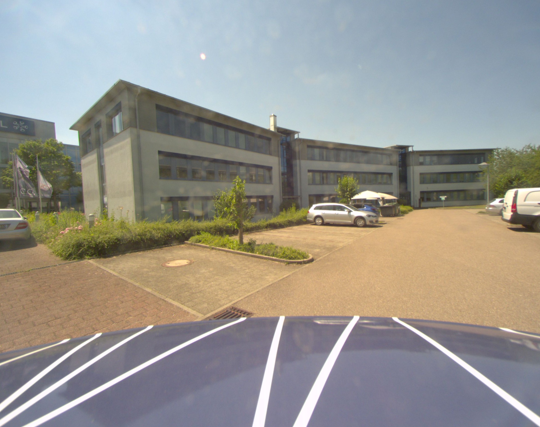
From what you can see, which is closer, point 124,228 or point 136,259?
point 136,259

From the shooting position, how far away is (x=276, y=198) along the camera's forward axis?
2520 centimetres

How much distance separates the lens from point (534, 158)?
22054 millimetres

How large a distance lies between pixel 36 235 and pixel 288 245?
1099 centimetres

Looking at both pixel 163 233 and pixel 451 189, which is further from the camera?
pixel 451 189

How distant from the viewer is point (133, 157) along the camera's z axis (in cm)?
1435

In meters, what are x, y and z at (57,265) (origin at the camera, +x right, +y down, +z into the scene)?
(-5.69, 1.40, 6.32)

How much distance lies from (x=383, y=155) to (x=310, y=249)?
33153 mm

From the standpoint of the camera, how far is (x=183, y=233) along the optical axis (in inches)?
345

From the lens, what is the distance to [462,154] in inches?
1429

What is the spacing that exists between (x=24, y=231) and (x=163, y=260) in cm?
628

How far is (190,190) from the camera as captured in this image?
17.3 meters

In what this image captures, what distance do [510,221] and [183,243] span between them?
1400cm

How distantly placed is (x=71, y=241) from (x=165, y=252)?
2520mm

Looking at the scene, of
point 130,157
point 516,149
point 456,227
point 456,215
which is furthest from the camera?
point 516,149

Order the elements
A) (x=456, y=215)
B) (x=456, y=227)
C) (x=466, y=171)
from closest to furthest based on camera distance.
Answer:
1. (x=456, y=227)
2. (x=456, y=215)
3. (x=466, y=171)

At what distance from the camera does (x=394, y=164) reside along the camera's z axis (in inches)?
1383

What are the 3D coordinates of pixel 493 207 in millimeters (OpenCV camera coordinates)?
(18303, -479, 16847)

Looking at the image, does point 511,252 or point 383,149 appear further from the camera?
point 383,149

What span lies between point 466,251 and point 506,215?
5.91 meters

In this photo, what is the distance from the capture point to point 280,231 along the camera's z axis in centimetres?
1276

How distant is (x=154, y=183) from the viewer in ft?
50.2

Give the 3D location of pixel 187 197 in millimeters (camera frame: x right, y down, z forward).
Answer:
(-6233, -1235, 17128)
